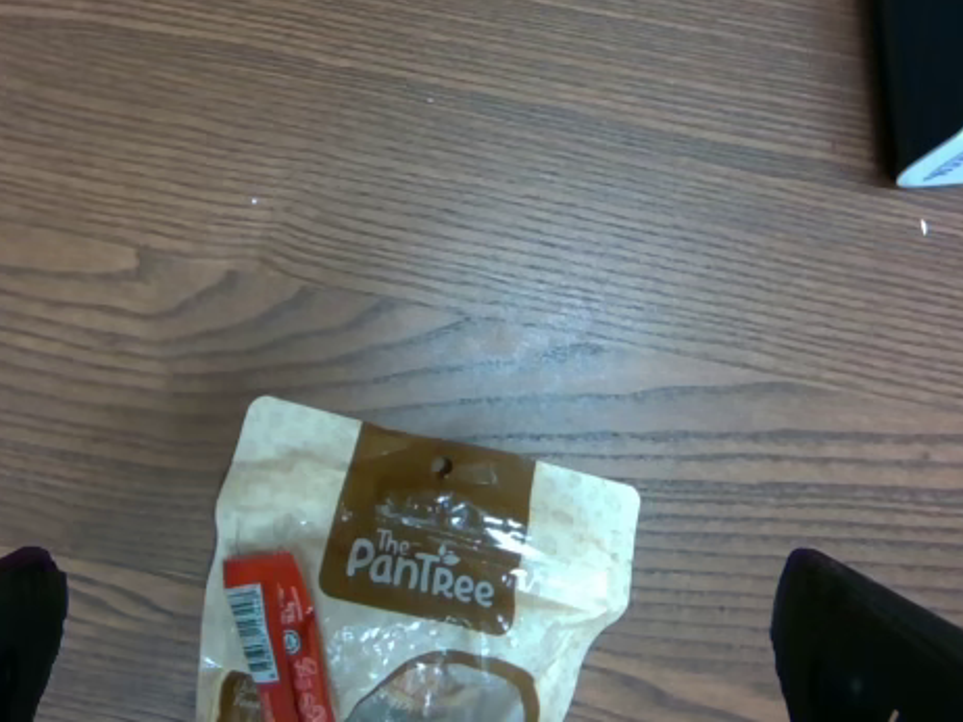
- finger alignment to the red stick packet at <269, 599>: Left 0.05 m, then down 0.11 m
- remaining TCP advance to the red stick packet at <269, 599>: 0.10 m
